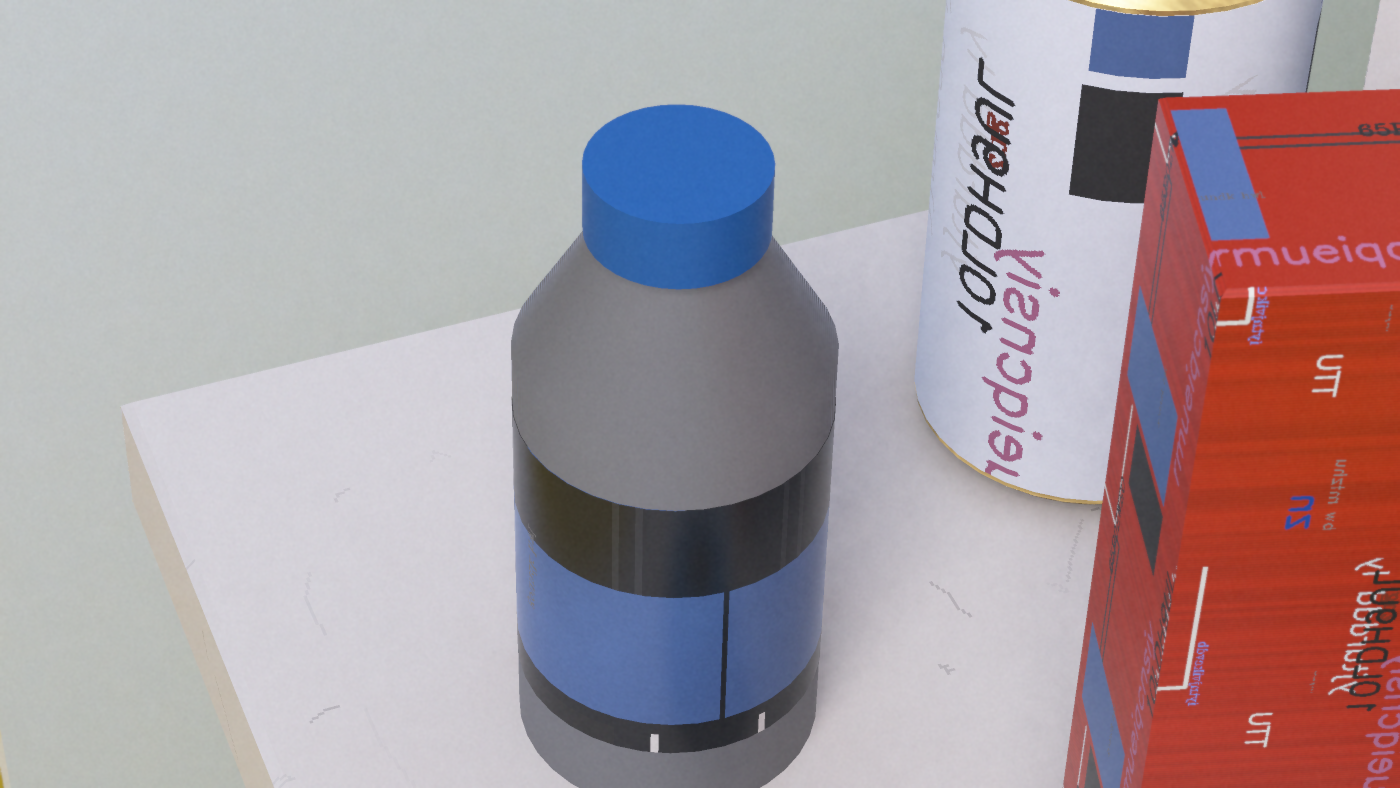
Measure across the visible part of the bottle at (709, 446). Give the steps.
Physical span: about 5.2 cm
Edge pixels: (513, 446), (832, 446)
Apparent span = 832 - 513 = 319 px
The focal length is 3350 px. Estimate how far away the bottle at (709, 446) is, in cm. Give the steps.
Depth = focal length * physical span / apparent span = 3350 * 5.2 / 319 = 54.6 cm
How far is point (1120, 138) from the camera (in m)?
0.576
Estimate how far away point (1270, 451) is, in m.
0.419
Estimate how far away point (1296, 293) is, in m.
0.402
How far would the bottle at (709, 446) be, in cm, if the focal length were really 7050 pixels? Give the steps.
Depth = focal length * physical span / apparent span = 7050 * 5.2 / 319 = 114.9 cm
